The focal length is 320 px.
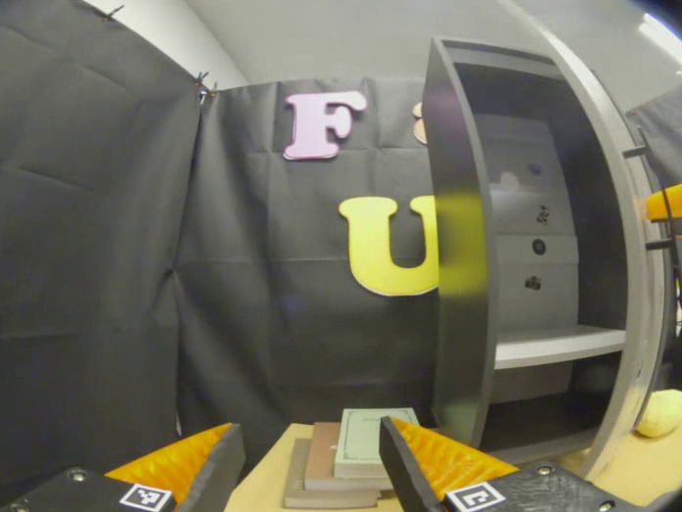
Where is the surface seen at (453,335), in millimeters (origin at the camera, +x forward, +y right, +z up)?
(570, 224, -173)

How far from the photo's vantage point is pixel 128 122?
2.275 feet

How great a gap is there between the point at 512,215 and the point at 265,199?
2.433ft

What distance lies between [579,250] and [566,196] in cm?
17.3

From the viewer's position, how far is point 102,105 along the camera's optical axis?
578 millimetres

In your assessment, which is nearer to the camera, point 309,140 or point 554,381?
point 554,381

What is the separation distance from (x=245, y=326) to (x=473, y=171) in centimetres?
79.5

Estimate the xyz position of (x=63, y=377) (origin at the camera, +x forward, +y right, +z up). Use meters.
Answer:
(0.435, -0.609, -0.302)

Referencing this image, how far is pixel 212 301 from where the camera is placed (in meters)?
0.91

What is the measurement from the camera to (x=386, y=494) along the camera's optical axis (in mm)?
449

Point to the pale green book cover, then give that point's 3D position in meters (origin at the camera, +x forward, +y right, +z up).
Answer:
(369,436), at (0.562, 0.070, -0.431)

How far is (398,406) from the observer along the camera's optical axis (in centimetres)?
84.6

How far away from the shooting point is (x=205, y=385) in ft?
2.83

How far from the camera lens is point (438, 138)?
2.031 feet

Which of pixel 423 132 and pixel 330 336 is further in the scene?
pixel 423 132

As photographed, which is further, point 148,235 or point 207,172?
point 207,172

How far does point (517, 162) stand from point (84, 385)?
4.207 feet

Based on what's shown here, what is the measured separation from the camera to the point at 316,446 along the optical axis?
0.57 m
